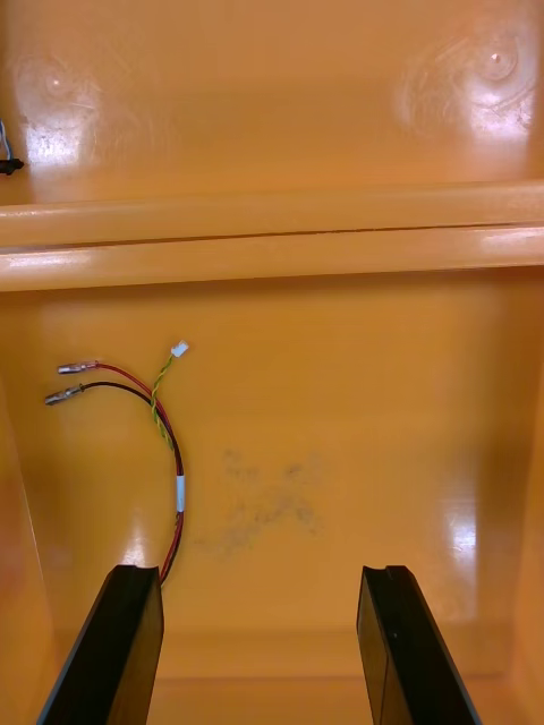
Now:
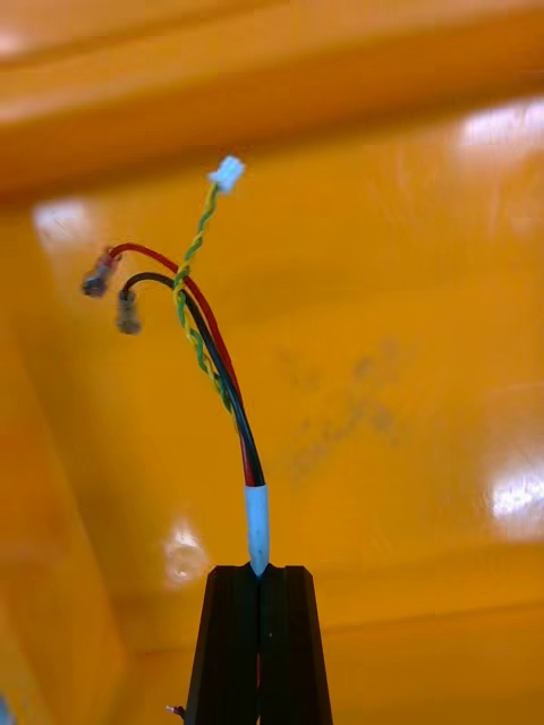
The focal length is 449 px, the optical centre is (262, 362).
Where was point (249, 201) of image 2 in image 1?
[215, 331]
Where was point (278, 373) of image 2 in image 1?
[223, 465]
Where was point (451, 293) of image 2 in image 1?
[369, 423]
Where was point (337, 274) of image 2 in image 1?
[279, 396]
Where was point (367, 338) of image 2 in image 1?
[298, 447]
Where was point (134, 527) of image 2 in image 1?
[88, 571]
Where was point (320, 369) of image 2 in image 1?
[257, 467]
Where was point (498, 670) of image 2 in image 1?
out of view
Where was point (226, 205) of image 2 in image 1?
[196, 332]
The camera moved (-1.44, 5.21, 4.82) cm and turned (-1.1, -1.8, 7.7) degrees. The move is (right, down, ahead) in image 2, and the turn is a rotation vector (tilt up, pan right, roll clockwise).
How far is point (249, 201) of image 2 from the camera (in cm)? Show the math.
In image 1: (215, 331)
Lens distortion: small
Corrected for the turn = (215, 331) rotated by (1.1, 1.8, -7.7) degrees = (225, 328)
Shift in y = 328 − 201 = 127 px
Pixels from centre = 328 − 362 = -34 px
Depth = (focal length × move down − pixels from centre × move ahead) / shift = (449 × 5.21 − (-34) × 4.82) / 127 = (2339.29 − (-163.88)) / 127 = 2503.17 / 127 = 19.7 cm
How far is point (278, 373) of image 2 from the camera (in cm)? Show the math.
In image 1: (223, 465)
Lens distortion: small
Corrected for the turn = (223, 465) rotated by (1.1, 1.8, -7.7) degrees = (251, 459)
Shift in y = 459 − 373 = 86 px
Pixels from centre = 459 − 362 = 97 px
Depth = (focal length × move down − pixels from centre × move ahead) / shift = (449 × 5.21 − 97 × 4.82) / 86 = (2339.29 − 467.54) / 86 = 1871.75 / 86 = 21.8 cm
